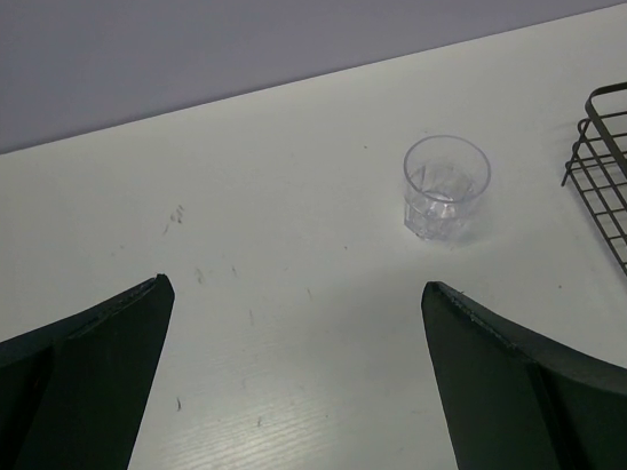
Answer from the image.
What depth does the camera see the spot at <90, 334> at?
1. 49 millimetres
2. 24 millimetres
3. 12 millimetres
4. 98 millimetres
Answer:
4. 98 millimetres
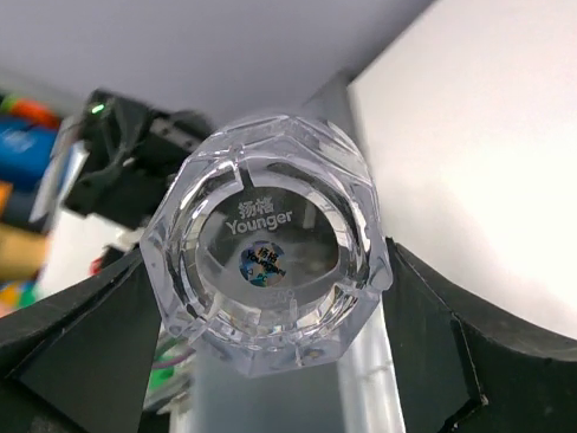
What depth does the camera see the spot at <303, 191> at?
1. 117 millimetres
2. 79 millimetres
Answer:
1. 117 millimetres
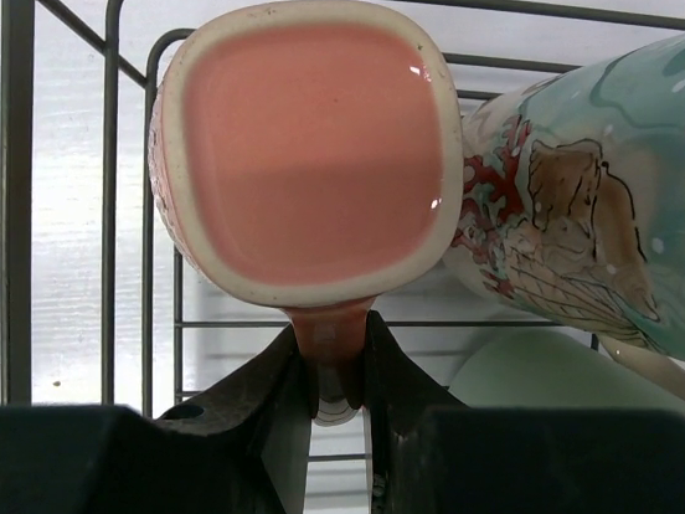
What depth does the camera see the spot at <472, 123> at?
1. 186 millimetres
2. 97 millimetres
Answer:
1. 186 millimetres
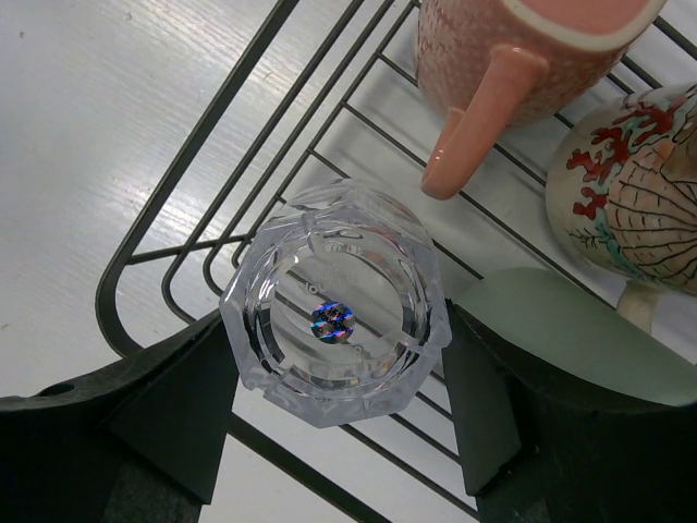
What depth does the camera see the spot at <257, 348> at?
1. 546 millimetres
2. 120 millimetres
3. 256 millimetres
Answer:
2. 120 millimetres
